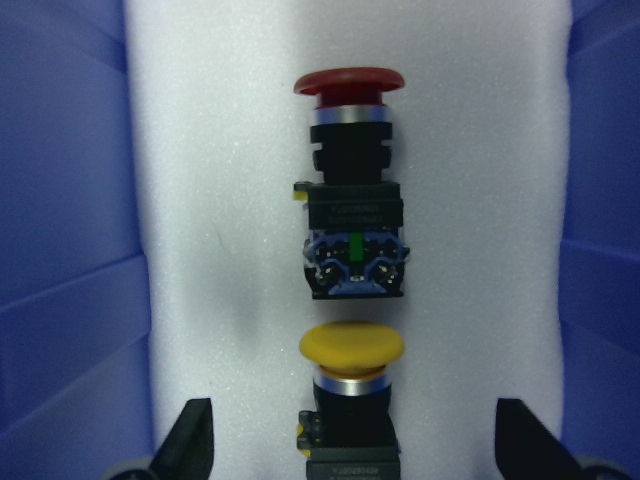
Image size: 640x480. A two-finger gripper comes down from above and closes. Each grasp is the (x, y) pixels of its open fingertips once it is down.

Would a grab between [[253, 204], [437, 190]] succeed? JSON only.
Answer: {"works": true}

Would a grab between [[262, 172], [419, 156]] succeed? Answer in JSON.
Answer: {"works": true}

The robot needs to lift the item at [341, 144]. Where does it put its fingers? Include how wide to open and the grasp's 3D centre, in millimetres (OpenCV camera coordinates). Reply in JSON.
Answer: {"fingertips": [[267, 192], [420, 184]], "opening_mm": 59, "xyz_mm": [8, -20, 178]}

